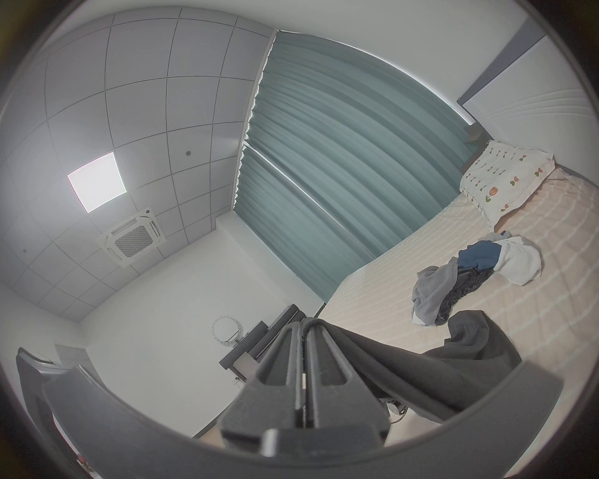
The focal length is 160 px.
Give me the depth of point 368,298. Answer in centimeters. 103.2 centimeters.
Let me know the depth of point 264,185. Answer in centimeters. 251.6 centimeters.
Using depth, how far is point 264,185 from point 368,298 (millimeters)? 2223 millimeters.
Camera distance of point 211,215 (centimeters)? 308.3 centimeters.
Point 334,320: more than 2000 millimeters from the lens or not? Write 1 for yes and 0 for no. 0
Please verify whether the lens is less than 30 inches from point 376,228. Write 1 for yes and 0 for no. 0
